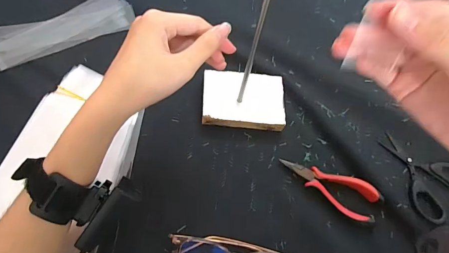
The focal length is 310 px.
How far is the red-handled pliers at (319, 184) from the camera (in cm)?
36.1
